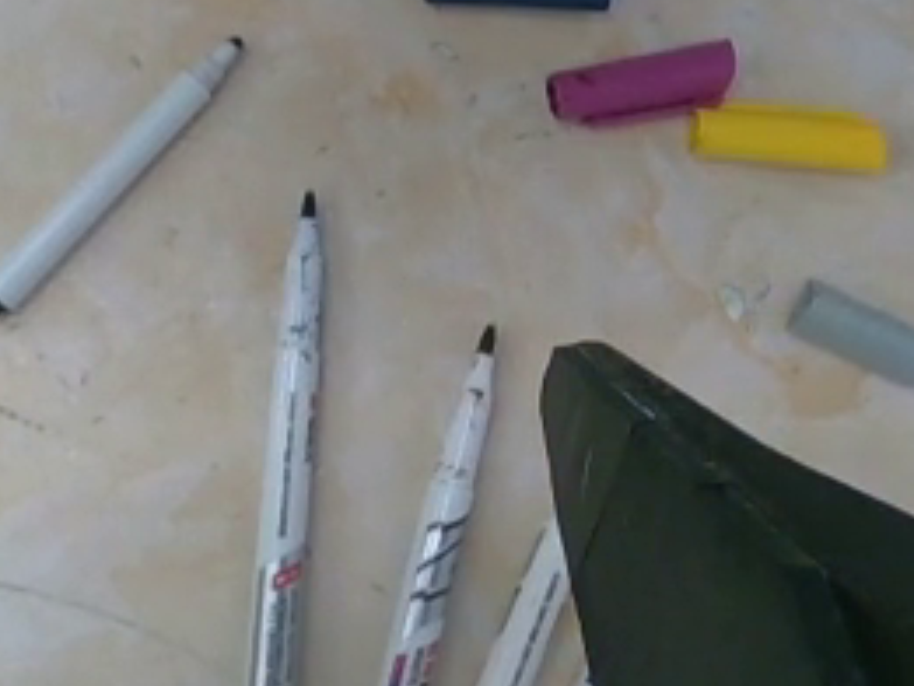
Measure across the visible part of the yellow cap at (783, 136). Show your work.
True size: about 4.3 cm
Edge pixels: (691, 127), (886, 147)
Apparent size = sqrt((886 - 691)^2 + (147 - 127)^2) = 196 px
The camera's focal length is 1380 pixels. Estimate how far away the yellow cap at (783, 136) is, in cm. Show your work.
Depth = focal length * true size / apparent size = 1380 * 4.3 / 196 = 30.3 cm
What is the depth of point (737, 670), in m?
0.095
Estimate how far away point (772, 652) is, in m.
0.088
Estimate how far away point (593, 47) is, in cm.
31.9
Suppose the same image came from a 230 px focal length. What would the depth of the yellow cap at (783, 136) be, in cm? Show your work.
Depth = focal length * true size / apparent size = 230 * 4.3 / 196 = 5.0 cm
